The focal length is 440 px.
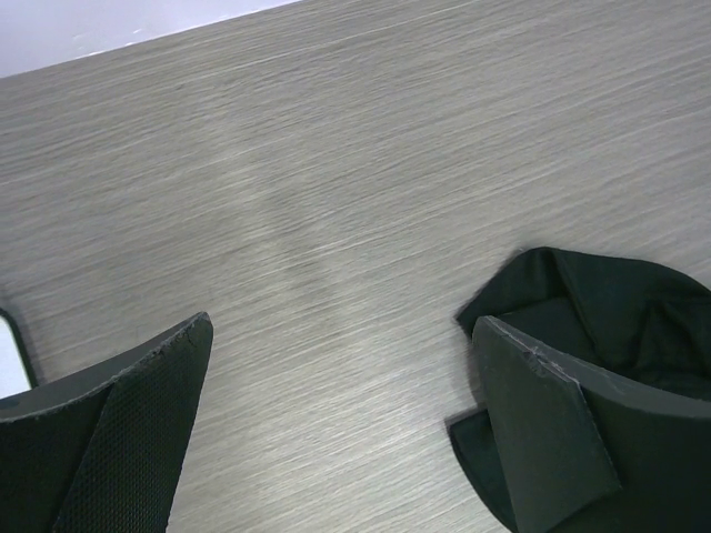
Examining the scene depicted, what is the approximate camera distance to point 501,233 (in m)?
0.374

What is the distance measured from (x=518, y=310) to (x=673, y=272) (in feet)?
0.471

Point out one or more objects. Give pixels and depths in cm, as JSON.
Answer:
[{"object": "black shirt", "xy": [600, 300], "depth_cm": 36.3}]

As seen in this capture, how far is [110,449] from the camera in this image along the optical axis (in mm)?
85

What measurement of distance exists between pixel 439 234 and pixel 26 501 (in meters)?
0.332

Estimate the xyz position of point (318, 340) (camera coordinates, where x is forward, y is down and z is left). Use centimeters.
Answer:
(34.8, 5.7, 3.0)

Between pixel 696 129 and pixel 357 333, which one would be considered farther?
pixel 696 129

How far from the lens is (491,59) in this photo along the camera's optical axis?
0.386 meters

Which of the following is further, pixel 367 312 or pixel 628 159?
pixel 628 159

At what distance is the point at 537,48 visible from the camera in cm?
39.2

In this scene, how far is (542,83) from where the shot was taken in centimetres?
39.0

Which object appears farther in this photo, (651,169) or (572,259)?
(651,169)

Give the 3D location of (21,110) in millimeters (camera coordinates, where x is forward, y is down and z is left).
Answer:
(333, -122, 258)

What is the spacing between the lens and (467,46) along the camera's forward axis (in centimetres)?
38.4

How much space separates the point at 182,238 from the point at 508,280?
0.873 feet

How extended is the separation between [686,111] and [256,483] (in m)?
0.503

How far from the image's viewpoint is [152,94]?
0.347m

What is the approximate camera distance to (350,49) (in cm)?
37.0
